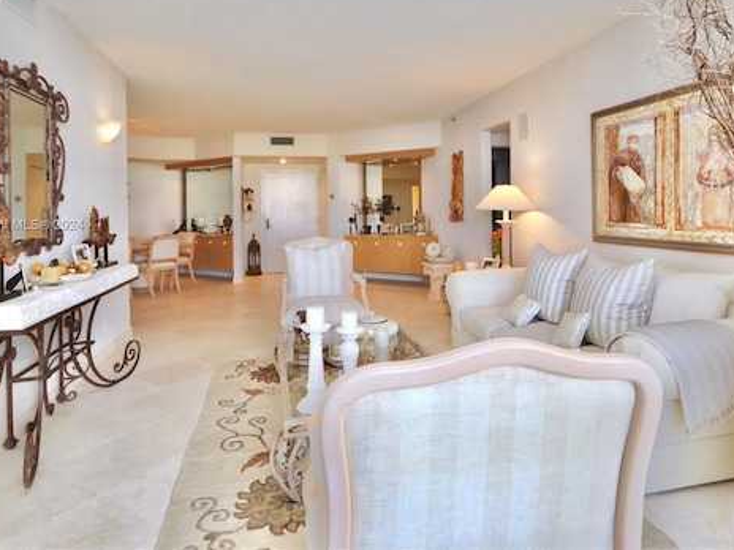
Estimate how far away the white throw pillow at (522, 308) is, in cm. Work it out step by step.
Edges: (534, 299), (510, 324)
Real span ~ 21.3 cm
Span in pixels = sqrt((534 - 510)**2 + (324 - 299)**2) = 35 px
Focal length ~ 490 px
Depth = focal length * real span / span in pixels = 490 * 21.3 / 35 = 298.2 cm
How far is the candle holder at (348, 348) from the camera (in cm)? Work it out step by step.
Edges: (340, 327), (346, 373)
Real span ~ 20.3 cm
Span in pixels = sqrt((346 - 340)**2 + (373 - 327)**2) = 46 px
Depth = focal length * real span / span in pixels = 490 * 20.3 / 46 = 216.2 cm
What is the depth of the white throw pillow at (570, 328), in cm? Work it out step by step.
Edges: (578, 312), (564, 348)
Real span ~ 20.2 cm
Span in pixels = sqrt((578 - 564)**2 + (348 - 312)**2) = 39 px
Depth = focal length * real span / span in pixels = 490 * 20.2 / 39 = 253.8 cm
